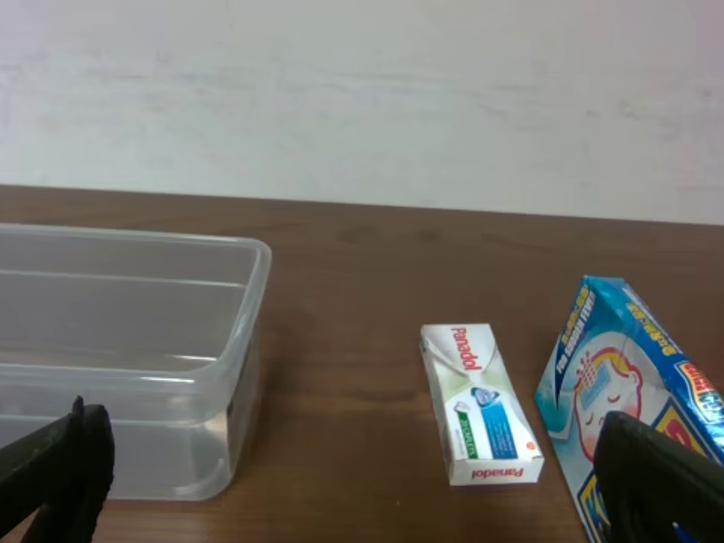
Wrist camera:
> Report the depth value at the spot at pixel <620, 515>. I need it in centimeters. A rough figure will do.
Roughly 9 centimeters from the viewpoint.
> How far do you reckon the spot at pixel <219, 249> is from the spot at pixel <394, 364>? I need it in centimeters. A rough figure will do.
Straight line: 15 centimeters.
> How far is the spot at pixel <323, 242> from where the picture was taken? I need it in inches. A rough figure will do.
21 inches or so.
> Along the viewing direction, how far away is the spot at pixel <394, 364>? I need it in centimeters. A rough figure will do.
Somewhere near 37 centimeters.
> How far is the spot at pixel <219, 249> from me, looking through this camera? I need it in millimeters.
Close to 307 millimeters.
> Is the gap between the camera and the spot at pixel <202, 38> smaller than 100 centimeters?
yes
